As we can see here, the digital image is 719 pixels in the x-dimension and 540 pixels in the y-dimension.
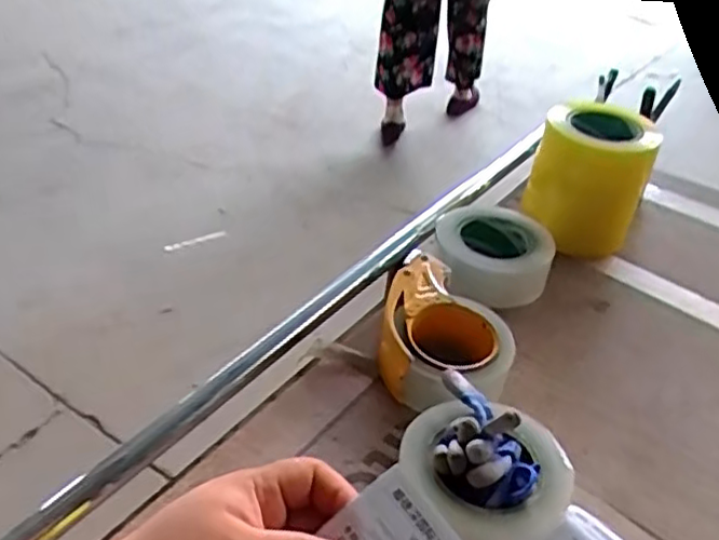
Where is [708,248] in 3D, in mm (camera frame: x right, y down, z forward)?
(429, -26, 894)

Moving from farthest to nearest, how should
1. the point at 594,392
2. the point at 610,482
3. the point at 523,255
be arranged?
the point at 523,255 > the point at 594,392 > the point at 610,482

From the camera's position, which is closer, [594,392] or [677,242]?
[594,392]

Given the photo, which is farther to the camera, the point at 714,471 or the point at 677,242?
the point at 677,242

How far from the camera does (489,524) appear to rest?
0.515 meters

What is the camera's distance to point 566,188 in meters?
0.820

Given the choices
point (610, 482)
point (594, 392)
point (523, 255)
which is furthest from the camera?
point (523, 255)

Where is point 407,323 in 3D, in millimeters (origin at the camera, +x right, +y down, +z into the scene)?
(43, 48, 648)

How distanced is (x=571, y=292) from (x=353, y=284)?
241 mm

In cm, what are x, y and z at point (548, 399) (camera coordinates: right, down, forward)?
(16.6, 11.3, 63.8)

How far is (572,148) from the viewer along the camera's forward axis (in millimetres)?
791

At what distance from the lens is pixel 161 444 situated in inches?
21.67

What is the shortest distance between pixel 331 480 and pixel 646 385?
1.344 ft

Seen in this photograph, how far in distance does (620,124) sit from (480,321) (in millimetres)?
356

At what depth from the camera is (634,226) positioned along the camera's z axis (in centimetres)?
92.8

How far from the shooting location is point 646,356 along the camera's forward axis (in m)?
0.701

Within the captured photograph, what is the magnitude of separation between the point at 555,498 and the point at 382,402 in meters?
0.174

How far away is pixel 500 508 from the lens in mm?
513

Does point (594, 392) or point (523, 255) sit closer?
point (594, 392)

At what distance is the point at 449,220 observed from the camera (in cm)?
81.6

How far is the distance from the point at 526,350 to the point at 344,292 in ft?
0.592

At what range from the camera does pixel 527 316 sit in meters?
0.732

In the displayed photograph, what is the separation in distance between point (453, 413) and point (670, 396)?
0.772ft
